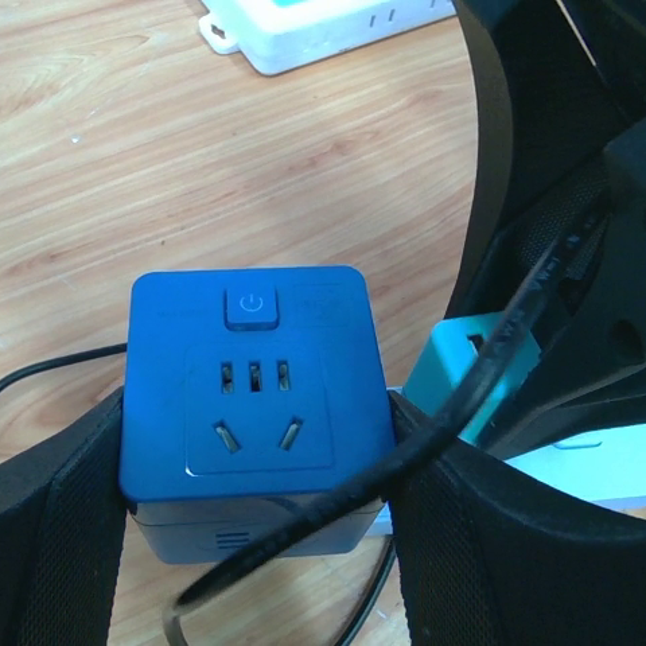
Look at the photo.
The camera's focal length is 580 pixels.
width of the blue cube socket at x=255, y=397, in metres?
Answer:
0.057 m.
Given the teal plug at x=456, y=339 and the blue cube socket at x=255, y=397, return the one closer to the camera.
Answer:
The blue cube socket.
